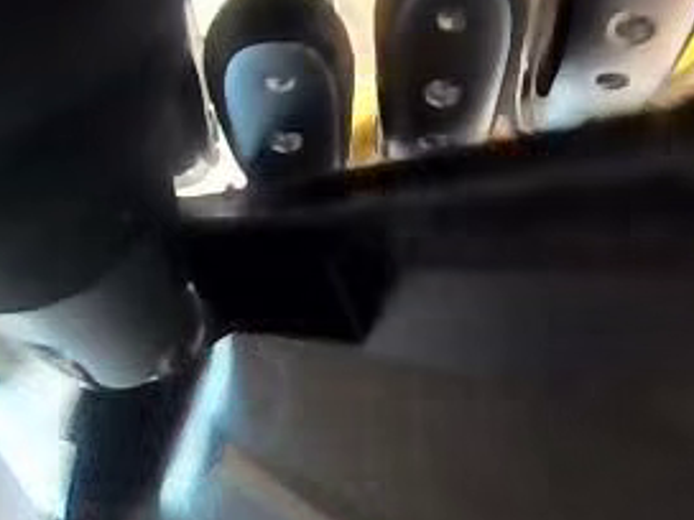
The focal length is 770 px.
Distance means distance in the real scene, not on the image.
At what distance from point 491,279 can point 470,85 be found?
4.1 cm

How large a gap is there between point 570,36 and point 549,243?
38 mm

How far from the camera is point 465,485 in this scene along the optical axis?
77 millimetres

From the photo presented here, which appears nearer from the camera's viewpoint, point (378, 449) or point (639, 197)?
point (639, 197)

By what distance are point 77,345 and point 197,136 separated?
28 mm

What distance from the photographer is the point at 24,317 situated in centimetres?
8.5

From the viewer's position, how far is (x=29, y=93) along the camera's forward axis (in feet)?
0.20

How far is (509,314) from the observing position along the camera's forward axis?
6.9 centimetres

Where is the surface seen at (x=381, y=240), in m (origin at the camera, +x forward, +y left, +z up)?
(0.077, -0.003, 0.002)

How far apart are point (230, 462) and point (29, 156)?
55 mm

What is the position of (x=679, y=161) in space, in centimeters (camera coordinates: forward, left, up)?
(5.5, -2.4, 0.7)

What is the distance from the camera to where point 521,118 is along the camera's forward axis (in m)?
0.10

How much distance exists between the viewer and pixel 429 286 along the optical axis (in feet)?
0.25

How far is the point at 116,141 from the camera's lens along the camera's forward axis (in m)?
0.07

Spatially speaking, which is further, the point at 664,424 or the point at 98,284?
the point at 98,284

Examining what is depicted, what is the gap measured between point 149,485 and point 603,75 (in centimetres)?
9.2

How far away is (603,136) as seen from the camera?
0.06m

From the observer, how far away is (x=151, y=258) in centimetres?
8.8

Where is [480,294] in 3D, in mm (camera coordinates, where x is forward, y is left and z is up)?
(71, -12, -3)
